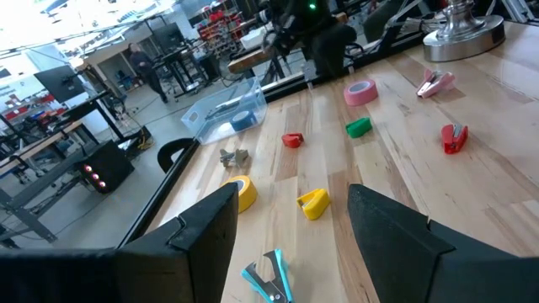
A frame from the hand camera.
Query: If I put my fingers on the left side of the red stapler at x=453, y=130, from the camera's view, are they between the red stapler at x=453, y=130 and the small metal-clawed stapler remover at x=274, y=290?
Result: yes
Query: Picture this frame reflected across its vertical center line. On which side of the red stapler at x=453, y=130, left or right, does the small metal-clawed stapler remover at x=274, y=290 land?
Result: right
